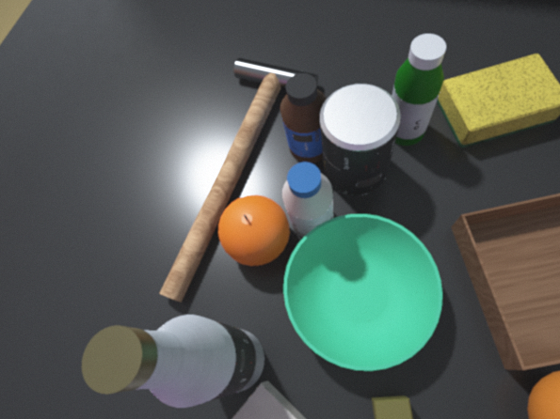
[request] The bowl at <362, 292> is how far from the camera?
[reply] 39.6 centimeters
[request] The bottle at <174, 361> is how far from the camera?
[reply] 21.5 centimeters
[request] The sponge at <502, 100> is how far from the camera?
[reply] 41.5 centimeters
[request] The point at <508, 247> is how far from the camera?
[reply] 39.2 centimeters
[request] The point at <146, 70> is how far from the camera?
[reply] 55.9 centimeters
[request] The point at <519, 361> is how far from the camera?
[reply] 32.4 centimeters
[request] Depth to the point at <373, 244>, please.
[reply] 40.1 centimeters
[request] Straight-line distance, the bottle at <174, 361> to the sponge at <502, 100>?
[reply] 41.5 centimeters
